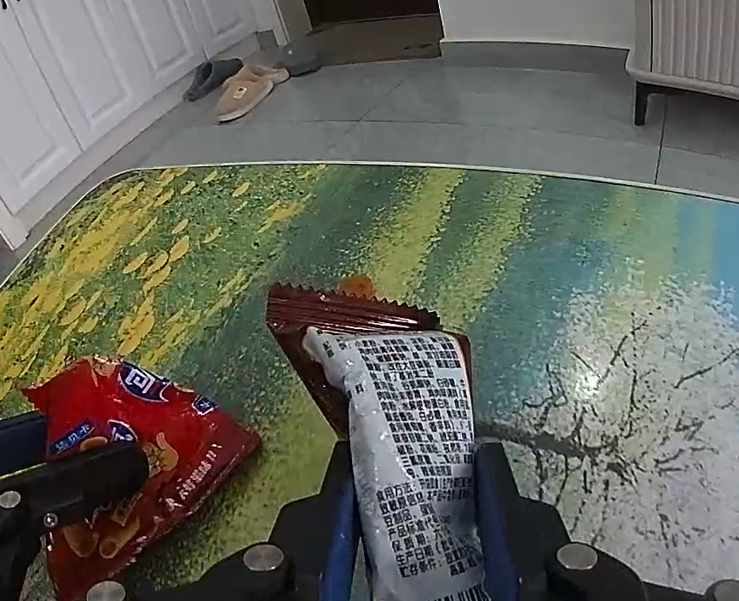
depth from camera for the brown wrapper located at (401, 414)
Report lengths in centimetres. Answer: 11.3
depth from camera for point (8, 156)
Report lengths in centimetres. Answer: 142.7
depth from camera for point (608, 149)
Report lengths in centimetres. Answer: 102.3
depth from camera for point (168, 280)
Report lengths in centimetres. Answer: 24.2
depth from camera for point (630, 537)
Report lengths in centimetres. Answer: 10.9
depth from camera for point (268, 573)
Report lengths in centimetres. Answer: 7.3
